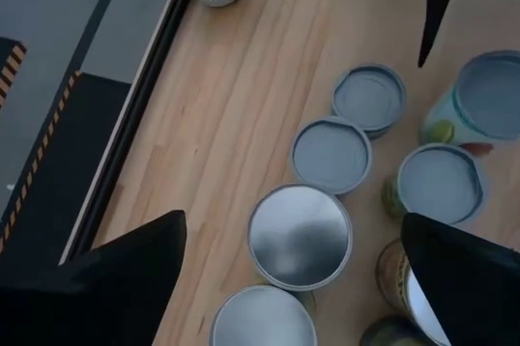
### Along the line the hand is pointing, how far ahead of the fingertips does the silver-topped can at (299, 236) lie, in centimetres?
7.9 cm

